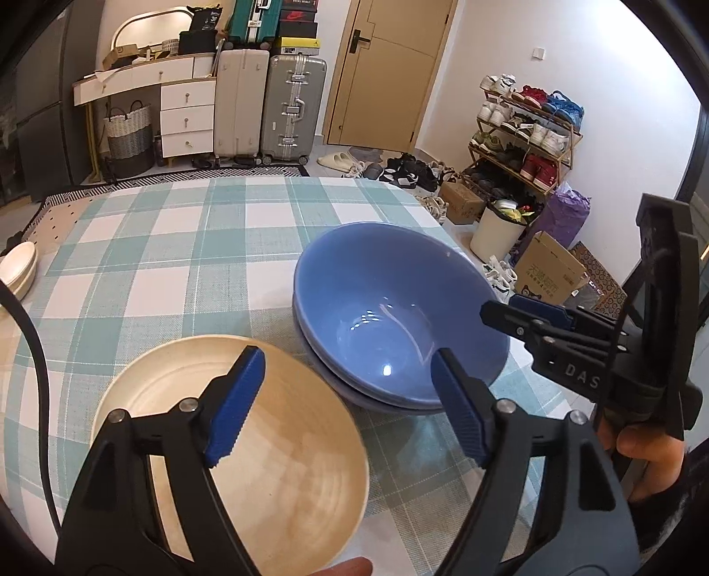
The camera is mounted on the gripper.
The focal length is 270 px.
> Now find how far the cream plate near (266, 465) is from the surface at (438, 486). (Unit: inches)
7.2 inches
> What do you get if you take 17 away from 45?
Taking 17 away from 45 leaves 28.
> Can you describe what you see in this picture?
I see dishes on a table with a checked tablecloth, with gripper jaws in front and suitcases, a door and a shoe rack in the room behind.
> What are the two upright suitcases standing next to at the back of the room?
A white set of drawers
